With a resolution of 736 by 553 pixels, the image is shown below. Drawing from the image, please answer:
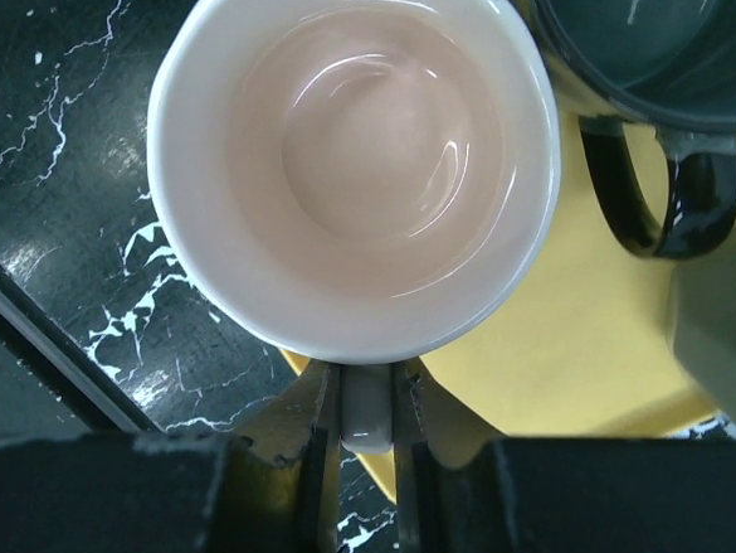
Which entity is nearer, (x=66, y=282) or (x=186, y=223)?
(x=186, y=223)

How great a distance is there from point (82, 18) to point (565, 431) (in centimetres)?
25.9

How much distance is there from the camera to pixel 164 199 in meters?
0.107

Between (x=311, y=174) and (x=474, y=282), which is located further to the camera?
(x=311, y=174)

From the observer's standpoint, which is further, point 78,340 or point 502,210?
point 78,340

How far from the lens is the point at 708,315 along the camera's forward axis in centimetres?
15.4

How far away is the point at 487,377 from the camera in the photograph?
21.5 cm

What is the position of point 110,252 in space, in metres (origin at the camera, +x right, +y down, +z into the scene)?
(-0.111, -0.010, 0.213)

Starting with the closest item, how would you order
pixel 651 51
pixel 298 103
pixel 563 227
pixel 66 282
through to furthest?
pixel 298 103, pixel 651 51, pixel 563 227, pixel 66 282

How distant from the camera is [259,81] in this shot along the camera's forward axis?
11.6cm

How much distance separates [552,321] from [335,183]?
119 mm

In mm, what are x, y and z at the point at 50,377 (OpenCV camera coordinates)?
(-153, 49, 236)

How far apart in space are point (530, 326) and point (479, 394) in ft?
0.126

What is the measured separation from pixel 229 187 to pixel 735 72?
127mm

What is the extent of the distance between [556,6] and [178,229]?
146mm

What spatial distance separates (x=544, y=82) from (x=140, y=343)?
0.202m

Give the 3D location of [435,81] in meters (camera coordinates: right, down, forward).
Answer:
(0.017, -0.048, 0.122)

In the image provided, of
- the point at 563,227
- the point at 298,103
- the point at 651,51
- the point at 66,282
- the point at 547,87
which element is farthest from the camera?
the point at 66,282

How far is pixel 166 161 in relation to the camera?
106 mm

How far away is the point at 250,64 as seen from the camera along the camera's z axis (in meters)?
0.112

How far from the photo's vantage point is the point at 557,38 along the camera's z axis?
0.312 ft

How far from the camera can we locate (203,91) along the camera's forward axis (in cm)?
10.7

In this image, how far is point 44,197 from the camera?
0.679 ft
